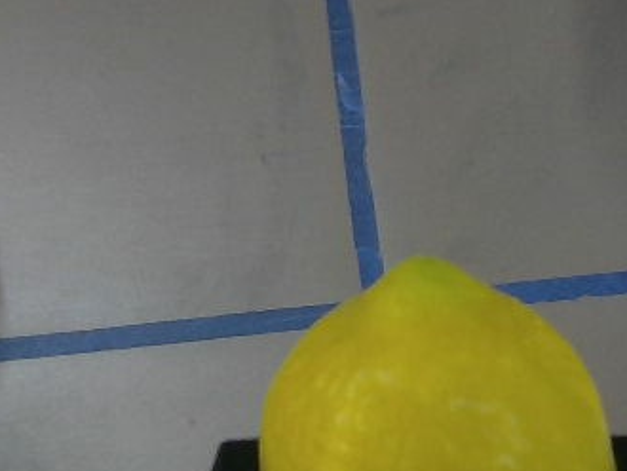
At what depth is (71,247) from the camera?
36.2 cm

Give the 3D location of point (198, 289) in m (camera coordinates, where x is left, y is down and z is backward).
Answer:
(0.046, 0.022, -0.365)

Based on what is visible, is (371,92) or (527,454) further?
(371,92)

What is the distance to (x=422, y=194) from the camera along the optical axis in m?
0.351

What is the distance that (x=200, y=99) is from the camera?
34.3 centimetres

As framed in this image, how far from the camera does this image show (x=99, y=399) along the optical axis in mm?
381

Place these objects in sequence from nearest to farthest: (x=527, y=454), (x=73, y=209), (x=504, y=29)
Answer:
(x=527, y=454) → (x=504, y=29) → (x=73, y=209)

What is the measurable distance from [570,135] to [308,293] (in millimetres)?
123

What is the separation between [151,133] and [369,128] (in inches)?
3.36

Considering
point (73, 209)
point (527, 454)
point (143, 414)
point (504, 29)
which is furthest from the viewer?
point (143, 414)

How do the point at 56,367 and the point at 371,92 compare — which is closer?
the point at 371,92

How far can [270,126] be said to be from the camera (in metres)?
0.345

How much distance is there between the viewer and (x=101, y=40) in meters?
0.337

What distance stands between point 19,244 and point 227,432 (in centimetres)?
11.5

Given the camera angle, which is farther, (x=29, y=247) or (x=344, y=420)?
(x=29, y=247)

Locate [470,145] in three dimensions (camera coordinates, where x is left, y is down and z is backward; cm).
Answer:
(-6.2, -3.6, -34.5)

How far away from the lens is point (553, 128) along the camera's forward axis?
0.342 metres

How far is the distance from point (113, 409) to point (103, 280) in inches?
2.24

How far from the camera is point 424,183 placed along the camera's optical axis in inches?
13.77

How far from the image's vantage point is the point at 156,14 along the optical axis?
1.095 ft

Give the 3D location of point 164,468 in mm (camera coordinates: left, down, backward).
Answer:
(63, 98, -389)

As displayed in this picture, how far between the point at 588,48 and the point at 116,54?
0.181m
